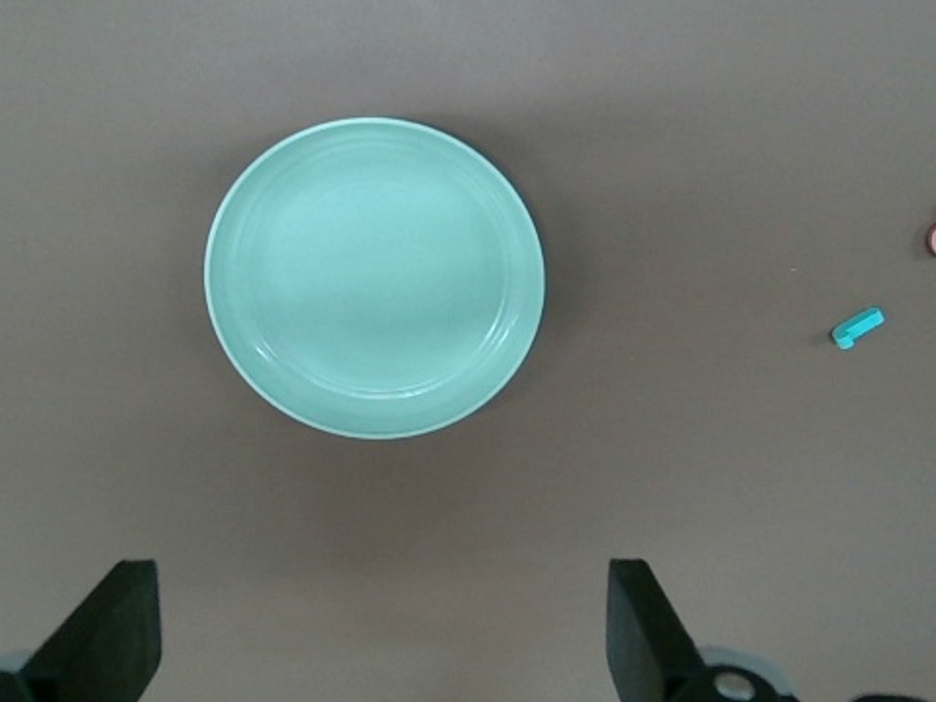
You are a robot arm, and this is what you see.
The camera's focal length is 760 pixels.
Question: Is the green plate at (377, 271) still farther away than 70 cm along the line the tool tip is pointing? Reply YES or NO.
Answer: NO

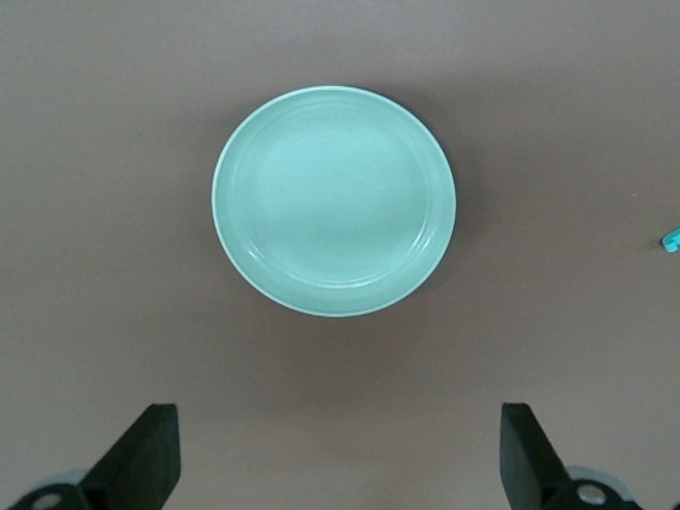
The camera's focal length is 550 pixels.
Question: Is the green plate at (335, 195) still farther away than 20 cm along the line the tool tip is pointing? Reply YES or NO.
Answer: YES

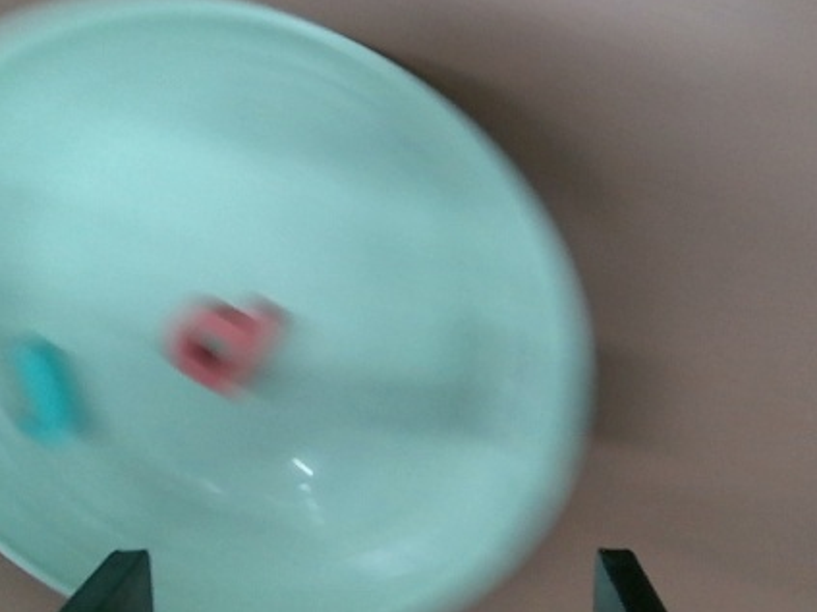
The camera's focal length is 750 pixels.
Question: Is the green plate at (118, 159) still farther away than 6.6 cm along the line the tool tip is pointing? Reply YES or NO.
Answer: NO

